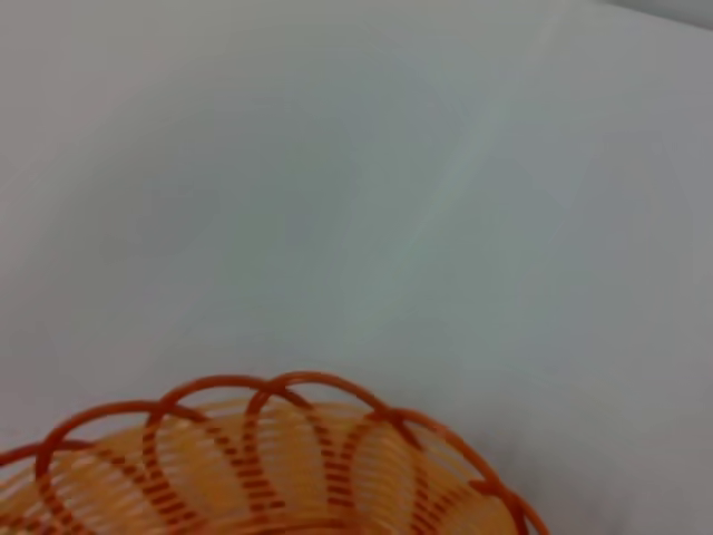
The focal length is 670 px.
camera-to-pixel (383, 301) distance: 0.255 metres
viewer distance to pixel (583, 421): 0.232 metres
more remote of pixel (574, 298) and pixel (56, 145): pixel (56, 145)
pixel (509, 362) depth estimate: 0.241 metres
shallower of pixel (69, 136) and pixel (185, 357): pixel (185, 357)
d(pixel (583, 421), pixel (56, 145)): 0.251 metres
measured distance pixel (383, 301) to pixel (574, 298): 0.071 metres
